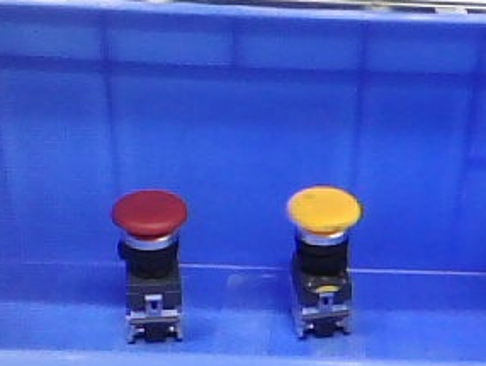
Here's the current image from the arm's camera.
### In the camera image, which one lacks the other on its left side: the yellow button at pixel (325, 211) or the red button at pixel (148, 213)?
the red button

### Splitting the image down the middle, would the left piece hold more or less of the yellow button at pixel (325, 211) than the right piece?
less

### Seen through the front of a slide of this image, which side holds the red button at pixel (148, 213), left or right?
left

